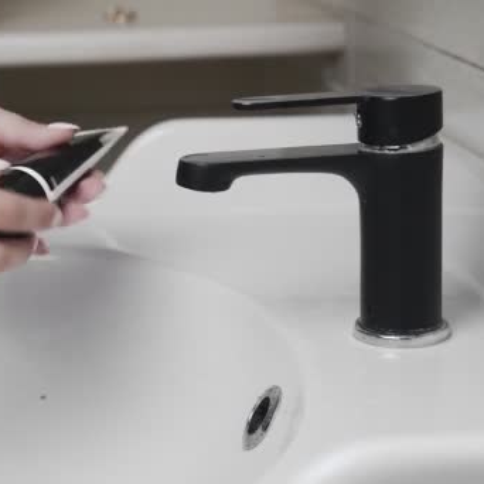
please estimate depth for the faucet base ring at pixel (404,338)
Give it in centimetres. Answer: 91.1
What's the distance to the black faucet at pixel (381,194) from the camera position? Give it in centimetres. Answer: 89.4
How far does the camera sit from pixel (382,218)? Give it in centimetres. Answer: 89.8
Camera distance of pixel (358,329)? Give it in centimetres. Answer: 92.8
What's the distance from my viewpoint to pixel (235,415)? Give it in centimetres. Answer: 97.3
Along the viewing direction, how far away is pixel (438,36)? Give it in centimetres. Answer: 110.8
Find the distance between the faucet base ring at pixel (404,338) and the black faucet at pixel (381,194). Give it in centimetres. Answer: 7.8
